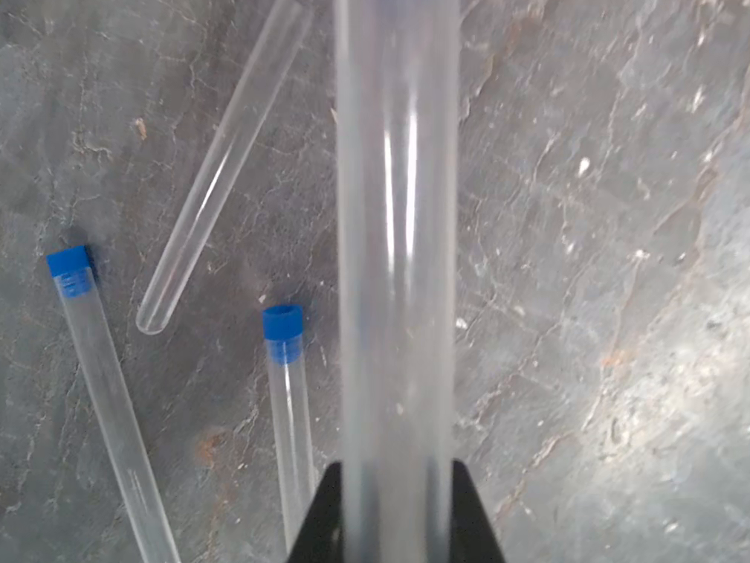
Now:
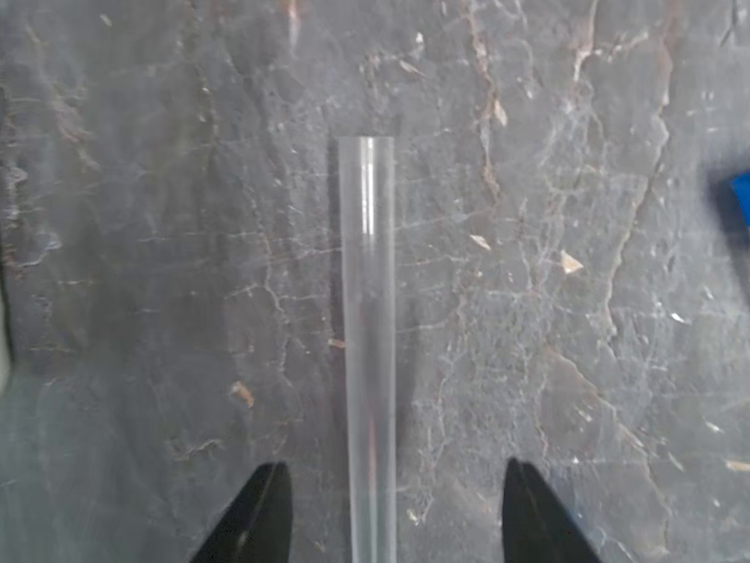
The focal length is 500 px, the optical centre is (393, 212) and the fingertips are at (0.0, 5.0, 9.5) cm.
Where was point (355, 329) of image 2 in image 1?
[233, 126]
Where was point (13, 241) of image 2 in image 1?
out of view
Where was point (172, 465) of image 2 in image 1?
[70, 151]
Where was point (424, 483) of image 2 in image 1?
[226, 249]
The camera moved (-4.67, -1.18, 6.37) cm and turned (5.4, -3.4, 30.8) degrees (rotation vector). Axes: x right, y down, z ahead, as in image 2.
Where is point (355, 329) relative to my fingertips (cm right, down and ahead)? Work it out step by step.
Same point in image 1: (233, 126)
Lens distortion: small
With the camera's turn undone = (233, 126) rotated by (-5.4, 3.4, -30.8) degrees = (256, 257)
Disparity in x = 256 - 355 = -99 px
Pixels from centre = 256 - 393 = -137 px
Depth = (focal length * move right - pixels from centre * move ahead) / disparity = (500 * (-4.67) - (-137) * 6.37) / (-99) = (-2335 - (-872.69)) / (-99) = -1462.31 / (-99) = 14.8 cm
Right of the camera ≈ -1.1 cm
Down from the camera ≈ 3.2 cm
From the fingertips = (right, down, depth) - fingertips = (-1.1, 3.2, 14.8) - (0.0, 5.0, 9.5) = (-1.1, -1.8, 5.3) cm
Between the fingers? no
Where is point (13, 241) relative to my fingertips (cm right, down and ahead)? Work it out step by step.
Same point in image 1: out of view, so can't triangulate
Depth ≈ 18.0 cm
Right of the camera = (x - centre x) * depth / focal length = (13 - 393) * 18.0 / 500 = -13.7 cm
Down from the camera = (y - centre y) * depth / focal length = (241 - 212) * 18.0 / 500 = 1.0 cm
From the fingertips = (right, down, depth) - fingertips = (-13.7, 1.0, 18.0) - (0.0, 5.0, 9.5) = (-13.7, -4.0, 8.5) cm
Between the fingers? no
